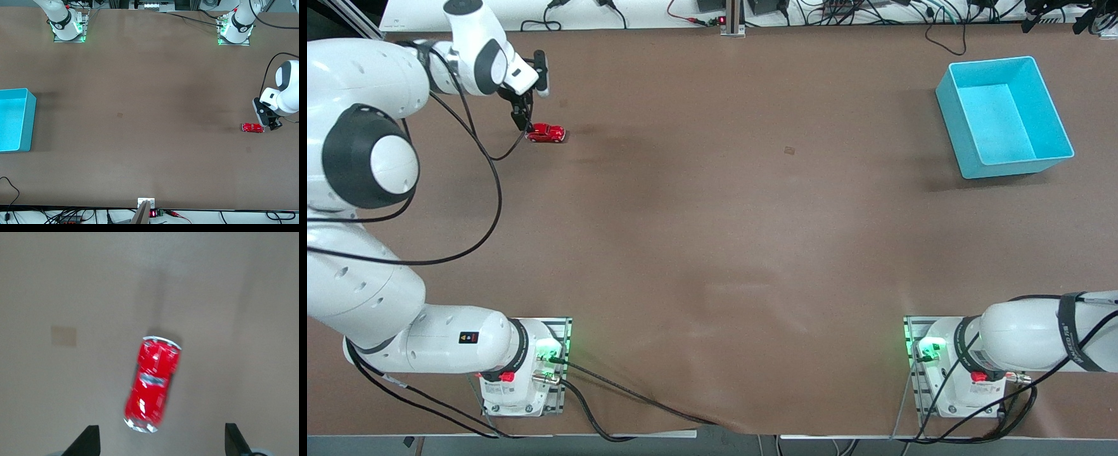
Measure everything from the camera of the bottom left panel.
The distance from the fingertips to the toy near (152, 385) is 2.8 in.
